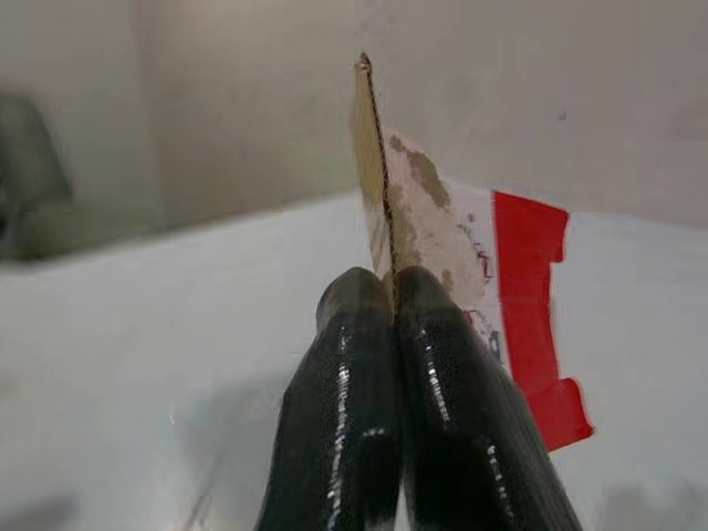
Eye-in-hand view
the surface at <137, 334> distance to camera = 346 millimeters
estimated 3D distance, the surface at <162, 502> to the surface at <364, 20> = 903 millimeters
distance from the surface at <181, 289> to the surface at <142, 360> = 112 millimeters
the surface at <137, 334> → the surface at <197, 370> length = 76 millimeters
